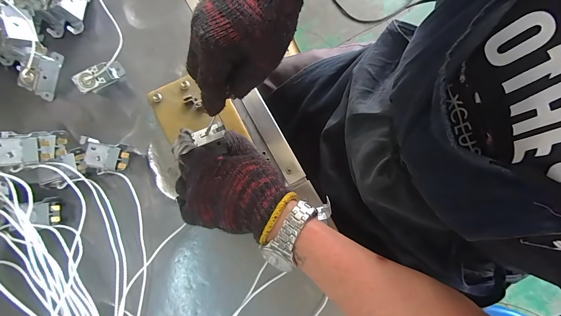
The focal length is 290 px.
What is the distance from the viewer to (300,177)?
0.367 m

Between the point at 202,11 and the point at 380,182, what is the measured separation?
27.4 cm

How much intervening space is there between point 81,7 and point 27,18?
6.9cm

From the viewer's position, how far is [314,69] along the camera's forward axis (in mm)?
479

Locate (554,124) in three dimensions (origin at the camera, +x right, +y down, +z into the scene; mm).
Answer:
(162, -20, 170)

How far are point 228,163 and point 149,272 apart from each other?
0.602 ft

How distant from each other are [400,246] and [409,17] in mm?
1101

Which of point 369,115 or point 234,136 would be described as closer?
point 234,136

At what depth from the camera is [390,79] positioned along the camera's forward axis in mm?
387

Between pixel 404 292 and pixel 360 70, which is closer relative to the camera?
pixel 404 292

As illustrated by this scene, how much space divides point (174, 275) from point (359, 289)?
8.97 inches

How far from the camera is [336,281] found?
24.3 cm

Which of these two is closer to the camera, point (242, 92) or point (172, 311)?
point (242, 92)

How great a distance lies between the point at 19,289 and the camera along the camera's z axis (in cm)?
34.4

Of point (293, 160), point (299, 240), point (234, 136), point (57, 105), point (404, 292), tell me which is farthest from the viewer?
point (57, 105)

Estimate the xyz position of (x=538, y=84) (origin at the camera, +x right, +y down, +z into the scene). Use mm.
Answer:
(161, -46, 179)

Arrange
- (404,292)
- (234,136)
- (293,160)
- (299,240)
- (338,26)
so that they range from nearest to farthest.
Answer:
(404,292) < (299,240) < (234,136) < (293,160) < (338,26)

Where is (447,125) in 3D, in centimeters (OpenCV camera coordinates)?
(11.0, -2.1, 19.0)

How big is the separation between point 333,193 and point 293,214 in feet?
0.614

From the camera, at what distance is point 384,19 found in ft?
3.974

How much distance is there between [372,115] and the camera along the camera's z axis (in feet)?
1.229

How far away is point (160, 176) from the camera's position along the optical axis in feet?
1.257

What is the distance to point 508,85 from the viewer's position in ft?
0.663
